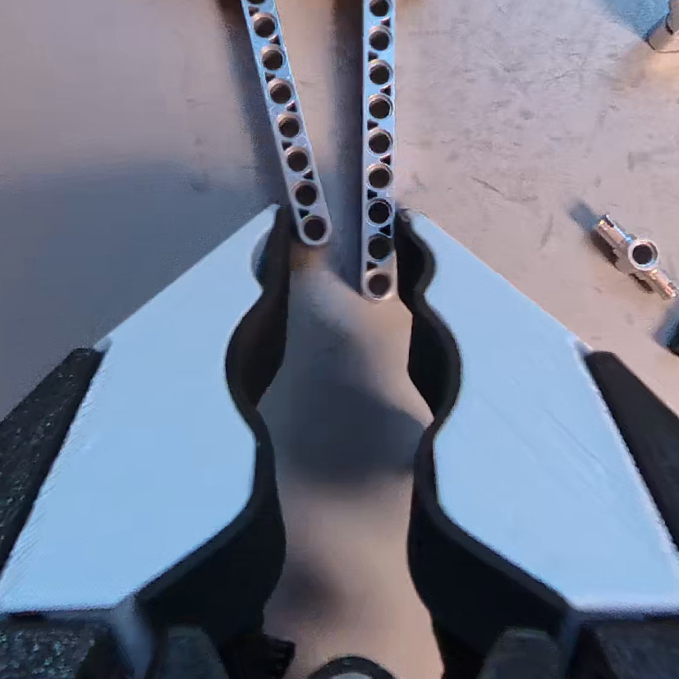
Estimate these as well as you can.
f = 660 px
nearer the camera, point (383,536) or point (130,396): point (130,396)
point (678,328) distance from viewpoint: 6.1 inches
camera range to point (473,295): 4.2 inches
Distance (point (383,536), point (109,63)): 5.0 inches
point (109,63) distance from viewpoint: 6.0 inches
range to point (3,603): 2.6 inches
